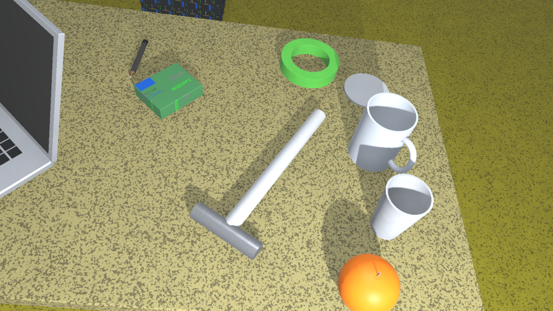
Between point 47,60 and the pencil located at 138,57, which is further from where the shot was taken?
A: point 47,60 B: the pencil located at 138,57
B
What is the depth value of point 445,124?
A: 1644 millimetres B: 1078 millimetres
A
Based on this photo, what's the distance between the coaster located at 363,88 and point 47,60?
A: 535 millimetres B: 944 millimetres
A
Which has the lower depth value, point 389,110 or the coaster located at 363,88?
A: point 389,110 B: the coaster located at 363,88
A
Which has the larger distance to the camera, point 331,65 or point 263,271?
A: point 331,65 B: point 263,271
A
Find the distance between point 389,110 and the pencil located at 138,57.
A: 96 millimetres B: 210 millimetres C: 462 millimetres D: 44 millimetres
C
